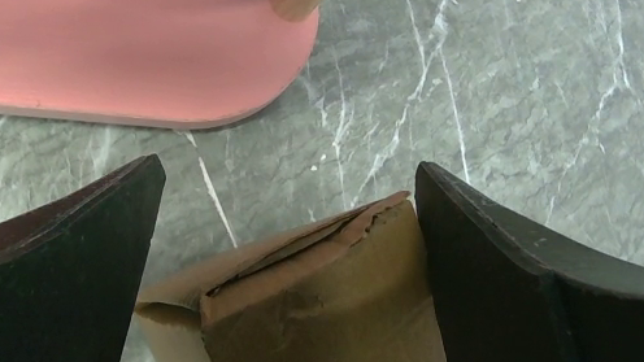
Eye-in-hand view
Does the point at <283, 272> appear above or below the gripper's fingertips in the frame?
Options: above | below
below
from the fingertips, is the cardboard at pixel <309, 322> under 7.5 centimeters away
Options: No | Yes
Yes
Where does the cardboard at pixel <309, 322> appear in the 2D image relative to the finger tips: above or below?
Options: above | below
below
